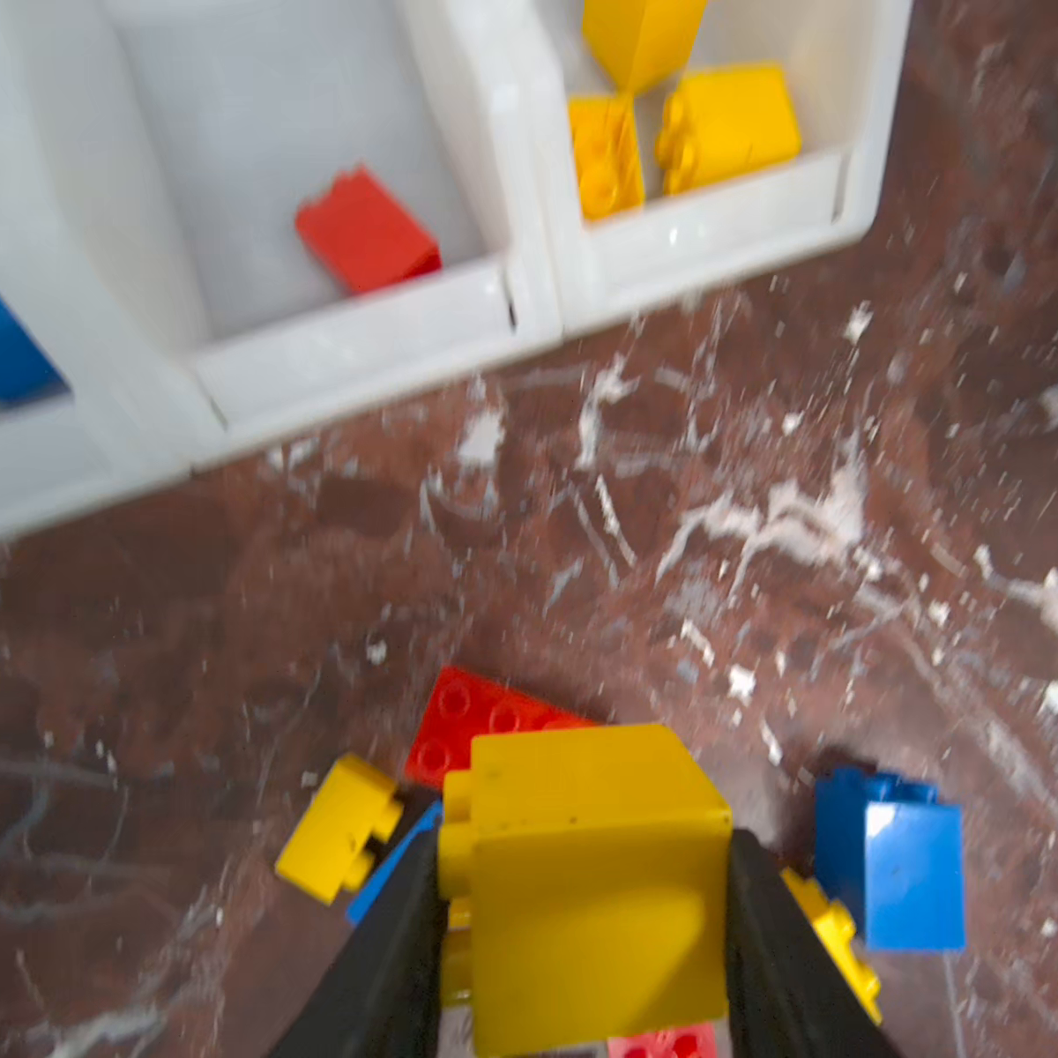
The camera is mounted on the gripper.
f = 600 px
Is the yellow brick at pixel [324, 861]'s width bigger than 0.3 in?
=> Yes.
I want to know how far the red lego at pixel [365, 236] is from the camera. Roughly is fine.
=> About 8 in.
how far the red lego at pixel [365, 236] from the yellow brick at pixel [324, 861]
Roughly is fine.
=> About 7 in.
